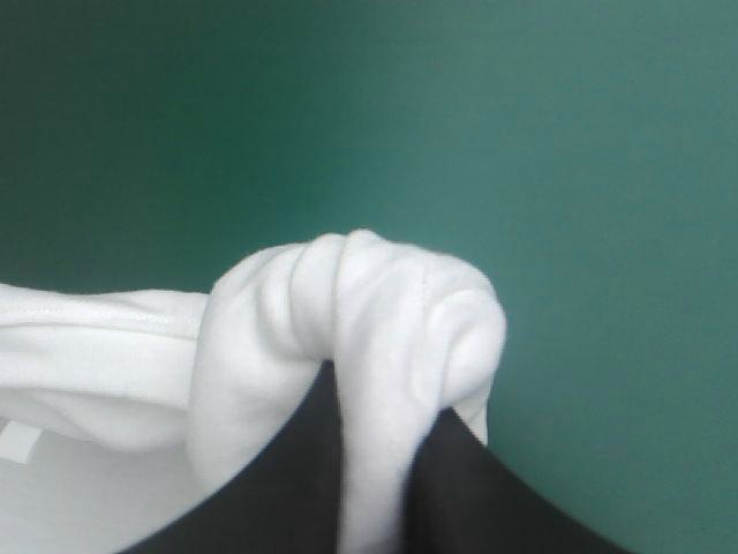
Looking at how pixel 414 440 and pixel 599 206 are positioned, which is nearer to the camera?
pixel 414 440

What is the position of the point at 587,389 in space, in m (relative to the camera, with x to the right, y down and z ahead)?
(0.082, 0.052, 0.214)

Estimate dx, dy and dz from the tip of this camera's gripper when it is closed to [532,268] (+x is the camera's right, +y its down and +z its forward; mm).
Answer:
(65, -25, 108)

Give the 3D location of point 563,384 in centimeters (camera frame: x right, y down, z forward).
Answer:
(7.4, 5.1, 21.6)

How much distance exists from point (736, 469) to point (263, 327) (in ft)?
0.582

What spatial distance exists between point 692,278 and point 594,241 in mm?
37

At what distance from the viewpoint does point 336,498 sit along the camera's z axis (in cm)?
7.1

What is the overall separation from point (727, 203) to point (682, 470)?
0.103 m

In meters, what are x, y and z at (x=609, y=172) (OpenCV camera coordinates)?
(0.098, -0.031, 0.232)

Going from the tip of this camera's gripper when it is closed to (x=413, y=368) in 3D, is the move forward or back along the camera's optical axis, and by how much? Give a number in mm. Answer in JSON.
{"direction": "back", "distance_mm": 24}

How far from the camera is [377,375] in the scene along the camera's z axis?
0.096m

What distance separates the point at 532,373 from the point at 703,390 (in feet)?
0.196

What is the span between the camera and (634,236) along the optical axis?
0.739ft

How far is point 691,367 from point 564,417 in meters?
0.050

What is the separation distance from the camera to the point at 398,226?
0.793ft

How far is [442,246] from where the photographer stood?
237 millimetres

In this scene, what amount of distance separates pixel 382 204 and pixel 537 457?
0.116 m

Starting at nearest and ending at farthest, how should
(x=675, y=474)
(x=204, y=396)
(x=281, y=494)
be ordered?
(x=281, y=494)
(x=204, y=396)
(x=675, y=474)

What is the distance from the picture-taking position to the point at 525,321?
226 millimetres

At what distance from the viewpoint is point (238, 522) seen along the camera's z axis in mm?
64

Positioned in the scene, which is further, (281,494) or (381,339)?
(381,339)

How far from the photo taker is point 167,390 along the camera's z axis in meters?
0.138

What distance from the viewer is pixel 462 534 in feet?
0.204

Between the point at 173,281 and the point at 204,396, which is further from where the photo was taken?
the point at 173,281

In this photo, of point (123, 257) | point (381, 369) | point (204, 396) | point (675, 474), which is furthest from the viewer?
point (123, 257)

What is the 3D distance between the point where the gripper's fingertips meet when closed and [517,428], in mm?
112

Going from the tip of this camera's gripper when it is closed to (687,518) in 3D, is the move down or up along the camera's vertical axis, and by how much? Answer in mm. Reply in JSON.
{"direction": "down", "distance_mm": 59}
